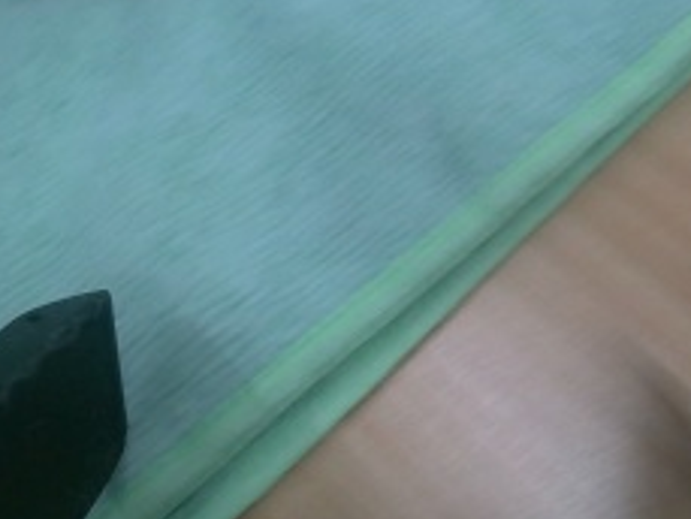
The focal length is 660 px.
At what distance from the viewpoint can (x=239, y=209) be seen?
128 mm

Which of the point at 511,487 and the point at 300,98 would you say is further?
the point at 300,98

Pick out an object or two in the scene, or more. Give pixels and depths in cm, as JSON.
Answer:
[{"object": "towel", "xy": [221, 176], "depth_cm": 13.1}]

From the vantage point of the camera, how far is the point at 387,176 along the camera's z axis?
0.423 ft

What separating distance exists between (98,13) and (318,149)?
65mm

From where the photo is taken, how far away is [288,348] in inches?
4.49

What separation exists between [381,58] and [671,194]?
65 mm

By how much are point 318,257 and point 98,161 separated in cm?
5.1

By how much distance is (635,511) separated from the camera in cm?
9.9

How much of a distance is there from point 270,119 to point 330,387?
2.31 inches

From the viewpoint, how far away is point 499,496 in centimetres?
10.1

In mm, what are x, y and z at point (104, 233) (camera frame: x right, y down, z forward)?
(-46, -5, 127)

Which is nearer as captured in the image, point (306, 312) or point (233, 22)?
point (306, 312)

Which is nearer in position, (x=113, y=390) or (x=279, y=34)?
(x=113, y=390)

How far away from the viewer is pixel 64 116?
0.462ft

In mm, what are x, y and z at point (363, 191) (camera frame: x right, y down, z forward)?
(4, -13, 128)

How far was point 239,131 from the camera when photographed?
0.136 metres

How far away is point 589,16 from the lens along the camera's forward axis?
0.144 meters
